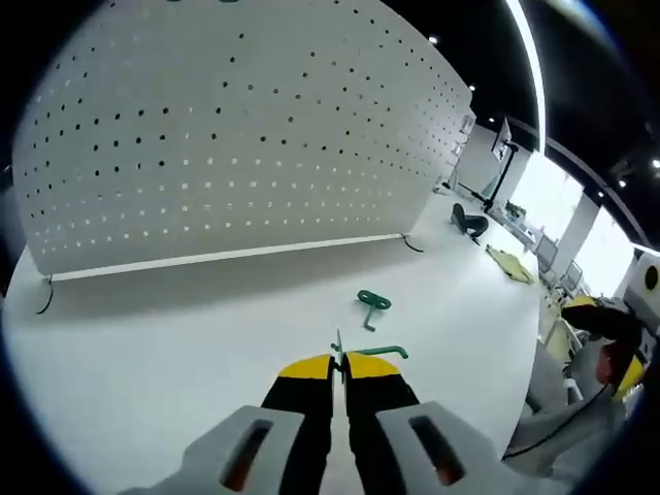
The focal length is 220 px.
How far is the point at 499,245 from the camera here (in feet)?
2.626

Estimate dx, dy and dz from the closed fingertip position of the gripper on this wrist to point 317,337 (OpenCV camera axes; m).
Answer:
(-0.015, 0.038, 0.088)

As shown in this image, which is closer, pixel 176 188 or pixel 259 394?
pixel 259 394

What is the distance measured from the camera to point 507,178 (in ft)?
12.609

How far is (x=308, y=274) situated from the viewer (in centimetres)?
28.6

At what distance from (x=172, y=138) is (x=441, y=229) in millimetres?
701

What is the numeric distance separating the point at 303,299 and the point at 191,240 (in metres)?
0.152

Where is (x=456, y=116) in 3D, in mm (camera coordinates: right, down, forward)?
(236, -263, 311)

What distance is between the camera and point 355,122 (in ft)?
0.763

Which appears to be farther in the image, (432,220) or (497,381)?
(432,220)

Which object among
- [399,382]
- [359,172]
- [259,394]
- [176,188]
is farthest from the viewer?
[359,172]

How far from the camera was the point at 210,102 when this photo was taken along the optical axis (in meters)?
0.137

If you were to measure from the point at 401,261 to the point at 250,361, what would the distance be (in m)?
0.311

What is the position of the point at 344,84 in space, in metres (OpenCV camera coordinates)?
(0.012, -0.187, 0.189)

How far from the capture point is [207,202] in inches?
7.91

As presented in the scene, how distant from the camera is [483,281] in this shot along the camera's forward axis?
449 mm

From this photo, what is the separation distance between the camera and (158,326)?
0.151 m

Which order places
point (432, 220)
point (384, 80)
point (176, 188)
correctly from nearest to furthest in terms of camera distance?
point (176, 188) → point (384, 80) → point (432, 220)

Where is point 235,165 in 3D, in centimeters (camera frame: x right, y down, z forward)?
(-10.1, -8.8, 19.4)

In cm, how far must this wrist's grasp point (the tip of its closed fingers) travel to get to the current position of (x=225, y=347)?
11.3

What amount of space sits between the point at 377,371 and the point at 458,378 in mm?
220

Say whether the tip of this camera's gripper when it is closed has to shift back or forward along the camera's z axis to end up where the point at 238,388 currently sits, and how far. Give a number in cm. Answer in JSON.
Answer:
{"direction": "forward", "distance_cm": 1.9}

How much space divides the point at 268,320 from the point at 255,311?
0.056ft

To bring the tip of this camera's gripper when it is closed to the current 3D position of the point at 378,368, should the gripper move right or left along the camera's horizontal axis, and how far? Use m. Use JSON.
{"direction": "right", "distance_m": 0.021}

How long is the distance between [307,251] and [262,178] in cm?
13.8

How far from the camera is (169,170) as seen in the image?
0.154 m

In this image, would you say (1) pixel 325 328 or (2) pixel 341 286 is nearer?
(1) pixel 325 328
